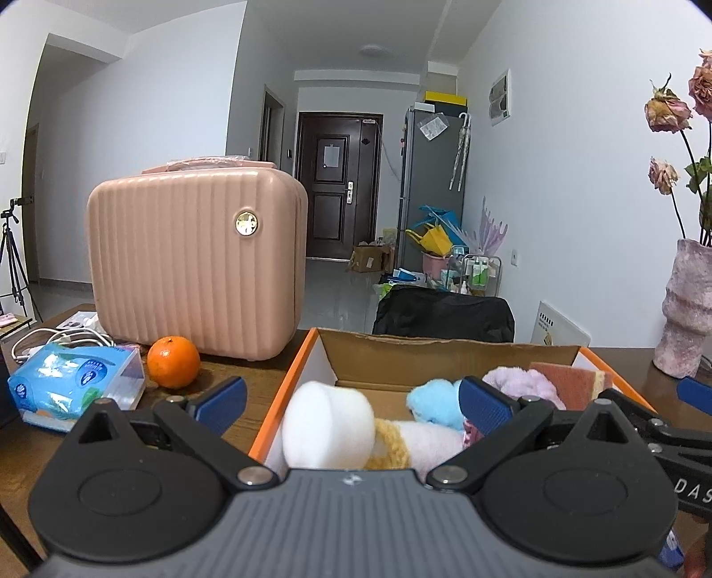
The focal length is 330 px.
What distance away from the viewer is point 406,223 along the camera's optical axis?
2.823 m

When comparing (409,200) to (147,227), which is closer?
(147,227)

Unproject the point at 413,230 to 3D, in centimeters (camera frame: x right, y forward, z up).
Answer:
(48.8, 269.6, 56.0)

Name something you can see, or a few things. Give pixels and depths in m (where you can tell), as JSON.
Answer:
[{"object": "light blue fluffy cloth", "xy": [434, 403], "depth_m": 0.285}, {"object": "blue tissue pack", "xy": [74, 383], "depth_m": 0.216}, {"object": "yellow knitted band", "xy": [397, 440]}, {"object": "white round foam sponge", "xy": [327, 429], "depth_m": 0.167}, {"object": "brown wooden table", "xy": [249, 378]}, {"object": "orange fruit", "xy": [174, 363], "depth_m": 0.310}]

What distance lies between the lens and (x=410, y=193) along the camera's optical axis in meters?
2.747

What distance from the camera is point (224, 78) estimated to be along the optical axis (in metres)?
2.071

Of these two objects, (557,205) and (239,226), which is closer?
(239,226)

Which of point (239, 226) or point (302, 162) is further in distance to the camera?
point (302, 162)

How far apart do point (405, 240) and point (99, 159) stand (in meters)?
3.042

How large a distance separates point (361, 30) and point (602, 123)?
8.891 ft

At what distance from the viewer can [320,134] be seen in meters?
4.161

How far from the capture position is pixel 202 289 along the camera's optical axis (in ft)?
1.169

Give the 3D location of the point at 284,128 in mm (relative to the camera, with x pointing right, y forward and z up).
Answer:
(-853, 3619, 2061)

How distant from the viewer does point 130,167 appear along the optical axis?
229.0 centimetres

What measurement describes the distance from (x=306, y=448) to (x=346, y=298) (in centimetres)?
306.2

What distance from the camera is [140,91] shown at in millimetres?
2075

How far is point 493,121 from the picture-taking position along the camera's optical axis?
6.303ft

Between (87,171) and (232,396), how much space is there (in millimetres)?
3584
